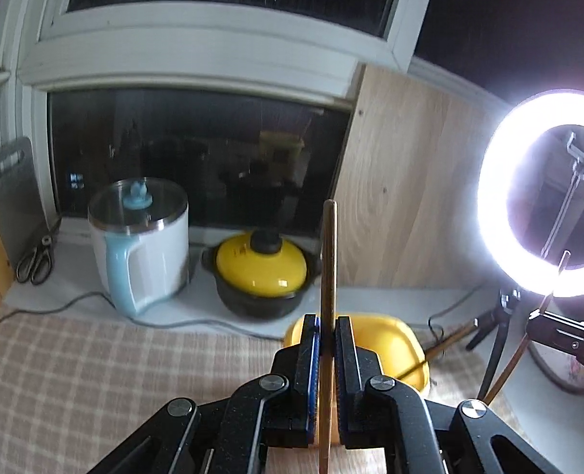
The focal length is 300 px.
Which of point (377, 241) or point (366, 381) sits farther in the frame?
point (377, 241)

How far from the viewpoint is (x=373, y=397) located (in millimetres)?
71

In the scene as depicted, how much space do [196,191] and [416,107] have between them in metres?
0.440

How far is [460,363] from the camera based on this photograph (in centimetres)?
44.0

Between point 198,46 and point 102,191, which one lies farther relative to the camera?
point 102,191

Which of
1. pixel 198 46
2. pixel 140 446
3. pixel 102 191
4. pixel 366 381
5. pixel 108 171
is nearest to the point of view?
pixel 140 446

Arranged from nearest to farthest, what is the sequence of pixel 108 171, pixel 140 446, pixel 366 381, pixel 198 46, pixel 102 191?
1. pixel 140 446
2. pixel 366 381
3. pixel 198 46
4. pixel 102 191
5. pixel 108 171

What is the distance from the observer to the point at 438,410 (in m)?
0.065

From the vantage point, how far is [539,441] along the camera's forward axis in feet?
0.916

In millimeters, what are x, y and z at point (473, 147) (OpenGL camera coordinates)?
(345, 180, -480)

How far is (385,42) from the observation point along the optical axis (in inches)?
15.84

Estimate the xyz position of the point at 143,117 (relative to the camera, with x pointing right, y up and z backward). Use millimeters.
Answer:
(-281, 222, -474)

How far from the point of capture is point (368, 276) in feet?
1.904

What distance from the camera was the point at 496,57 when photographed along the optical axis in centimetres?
45.2

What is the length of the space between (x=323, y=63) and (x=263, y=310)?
15.43 inches

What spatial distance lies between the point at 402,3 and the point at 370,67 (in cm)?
14.8

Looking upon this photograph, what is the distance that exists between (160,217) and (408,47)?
1.583 ft

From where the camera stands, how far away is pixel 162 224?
38.9 cm

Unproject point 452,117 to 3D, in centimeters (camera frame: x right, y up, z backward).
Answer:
(28.3, 22.2, -45.1)

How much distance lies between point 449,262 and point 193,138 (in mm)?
596

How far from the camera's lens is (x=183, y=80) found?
0.413 metres

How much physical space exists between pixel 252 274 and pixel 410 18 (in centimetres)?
50.0

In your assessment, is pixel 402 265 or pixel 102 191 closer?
pixel 102 191
